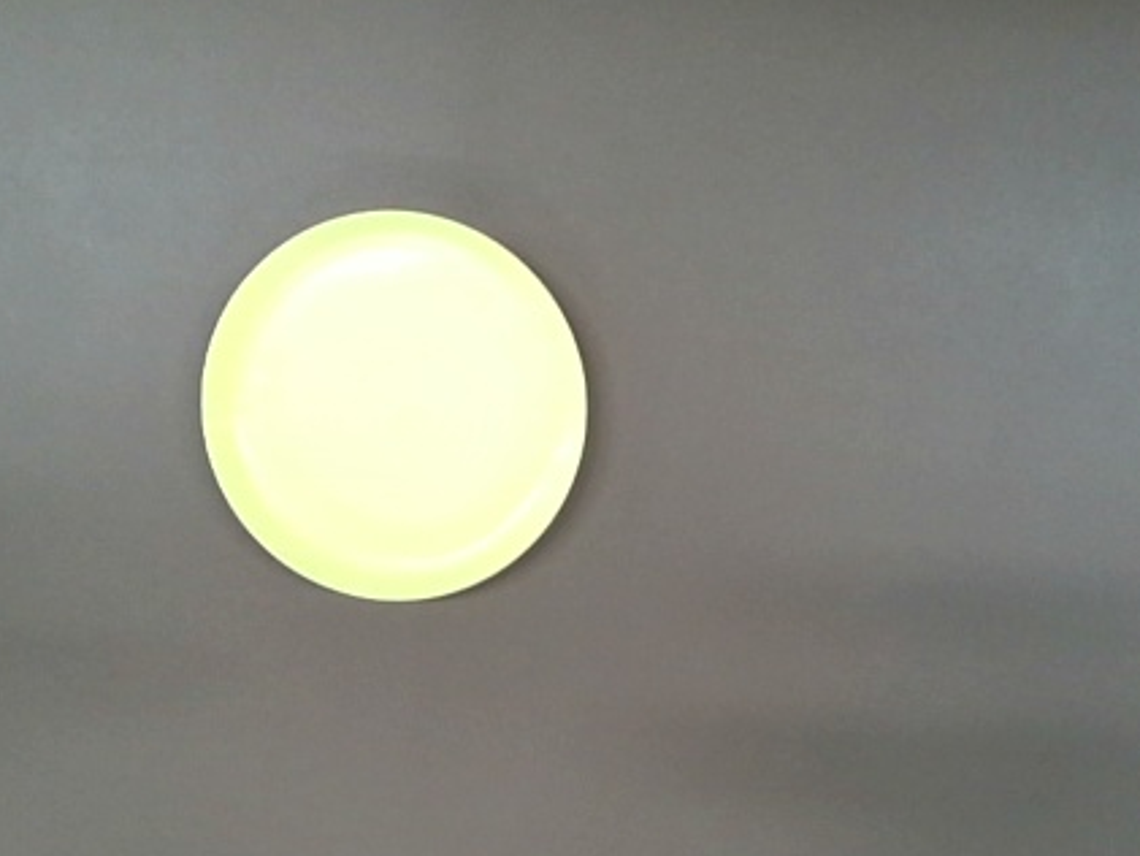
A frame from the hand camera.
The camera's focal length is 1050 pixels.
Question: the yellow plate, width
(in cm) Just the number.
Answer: 18.6

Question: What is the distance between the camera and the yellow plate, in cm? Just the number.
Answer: 50.9

